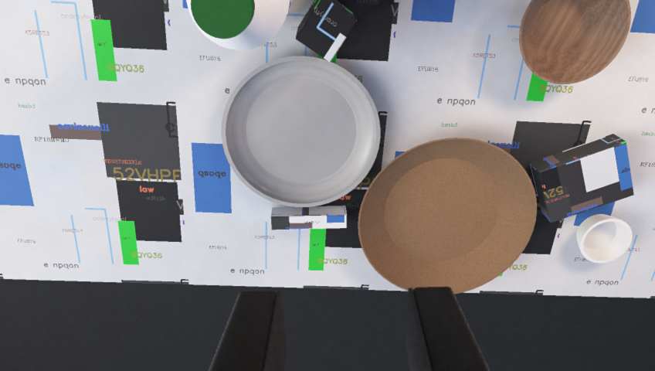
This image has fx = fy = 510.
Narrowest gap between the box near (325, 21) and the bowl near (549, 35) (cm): 13.3
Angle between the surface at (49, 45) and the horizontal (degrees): 0
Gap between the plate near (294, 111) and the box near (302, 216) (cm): 0.7
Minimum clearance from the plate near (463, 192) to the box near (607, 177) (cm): 0.8
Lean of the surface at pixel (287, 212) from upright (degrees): 0
